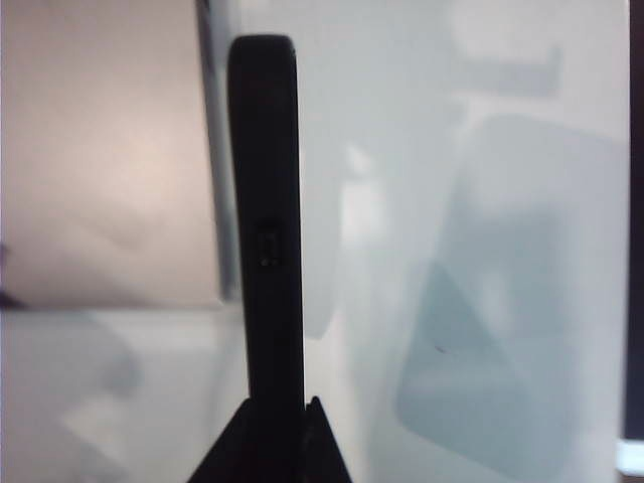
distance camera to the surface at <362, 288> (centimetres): 24.0
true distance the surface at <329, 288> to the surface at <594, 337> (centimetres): 13.0
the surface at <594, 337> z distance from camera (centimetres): 21.9
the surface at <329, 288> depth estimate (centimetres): 24.4
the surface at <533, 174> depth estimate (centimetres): 21.7
